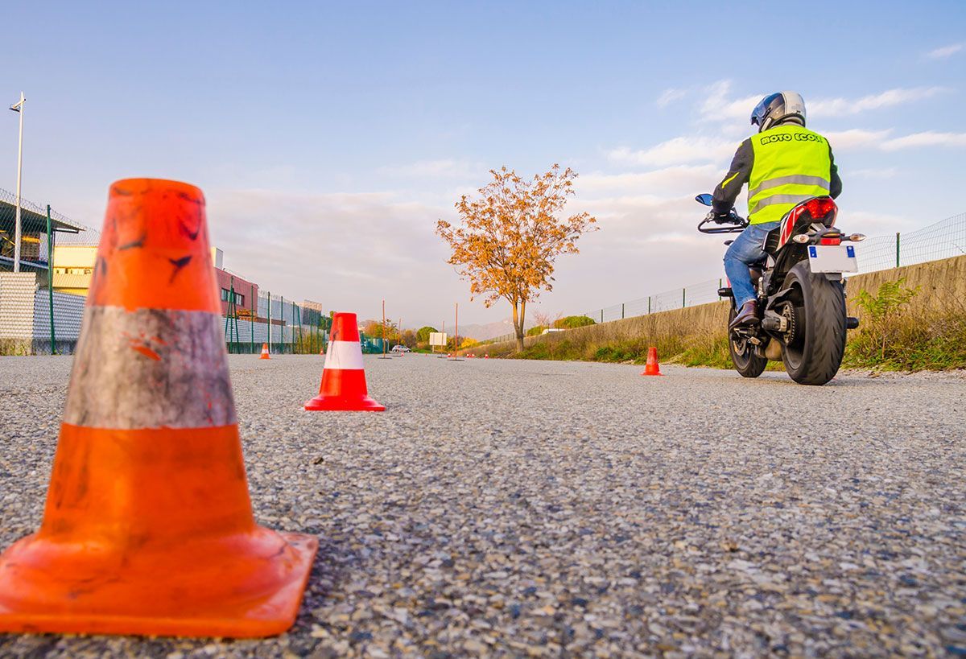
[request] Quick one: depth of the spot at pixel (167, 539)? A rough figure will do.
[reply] It's about 162 centimeters away.
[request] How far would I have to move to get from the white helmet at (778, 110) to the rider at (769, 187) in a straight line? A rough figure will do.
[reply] Around 42 centimeters, point to point.
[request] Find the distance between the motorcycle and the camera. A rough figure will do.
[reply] 407 centimeters or so.
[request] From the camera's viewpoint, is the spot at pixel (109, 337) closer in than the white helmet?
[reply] Yes.
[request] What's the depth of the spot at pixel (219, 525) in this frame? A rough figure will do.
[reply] It's roughly 166 centimeters from the lens.
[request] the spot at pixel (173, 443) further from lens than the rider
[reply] No.
